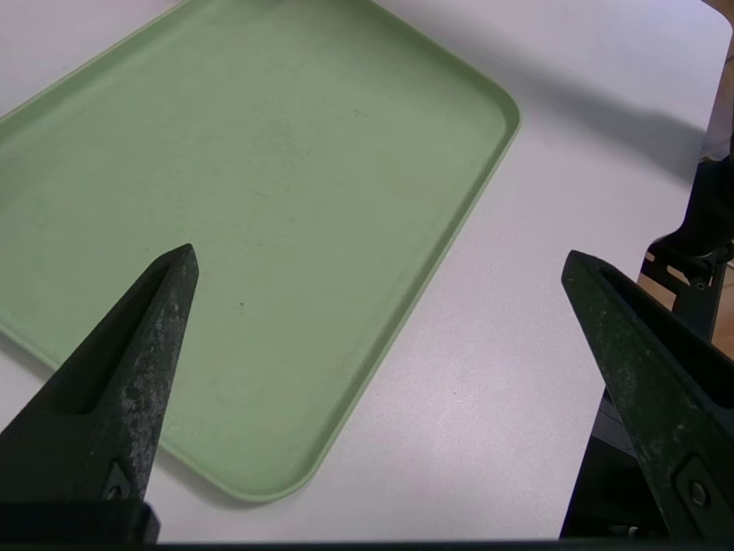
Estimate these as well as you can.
Depth reading at the matte green tray at (239, 153), in inches? Answer in a sentence.
The distance from the camera to the matte green tray at (239, 153) is 13.1 inches.
How far would I have to move to get from the point at (412, 327) to the matte green tray at (239, 153) in a straight line, in inches? Answer in a sentence.
A straight line from the point at (412, 327) to the matte green tray at (239, 153) would be 6.5 inches long.
How far does the camera sit from the point at (163, 175), in inches? Answer in a sentence.
The camera depth at the point at (163, 175) is 12.2 inches.
Has the point at (238, 228) got more than 7.7 inches of space between it and the camera? Write 1 for yes and 0 for no.
1
which is deeper the point at (8, 158) or the point at (316, 27)
Answer in a sentence.
Comparing the point at (8, 158) with the point at (316, 27), the object at greater depth is the point at (316, 27).
How much farther from the camera is the point at (404, 60) than the point at (401, 521), in inches? Answer in a sentence.
Relative to the camera, the point at (404, 60) is deeper than the point at (401, 521) by 6.3 inches.
